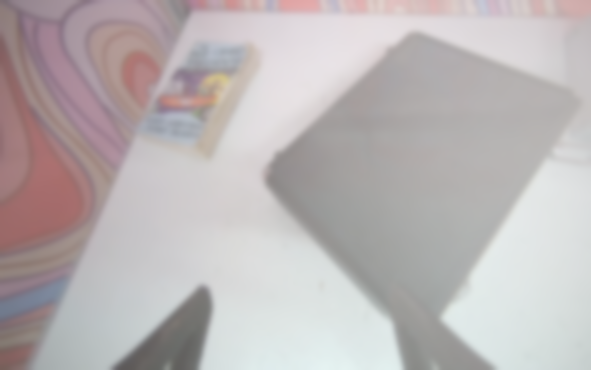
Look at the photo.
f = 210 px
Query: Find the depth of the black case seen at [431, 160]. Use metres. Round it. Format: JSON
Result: {"estimate_m": 0.22}
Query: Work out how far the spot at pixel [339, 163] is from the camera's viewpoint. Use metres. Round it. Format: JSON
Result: {"estimate_m": 0.23}
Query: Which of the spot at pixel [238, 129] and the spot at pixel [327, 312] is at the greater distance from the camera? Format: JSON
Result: {"estimate": "spot at pixel [238, 129]"}
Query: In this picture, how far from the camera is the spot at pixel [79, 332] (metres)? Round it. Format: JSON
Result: {"estimate_m": 0.25}
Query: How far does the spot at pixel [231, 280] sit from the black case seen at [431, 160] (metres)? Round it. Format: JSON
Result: {"estimate_m": 0.26}
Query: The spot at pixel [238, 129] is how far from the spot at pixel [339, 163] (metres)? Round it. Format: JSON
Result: {"estimate_m": 0.19}
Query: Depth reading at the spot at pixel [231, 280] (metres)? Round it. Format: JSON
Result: {"estimate_m": 0.26}
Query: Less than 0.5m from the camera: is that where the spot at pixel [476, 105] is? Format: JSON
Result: {"estimate": true}
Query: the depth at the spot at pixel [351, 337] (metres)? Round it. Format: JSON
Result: {"estimate_m": 0.23}
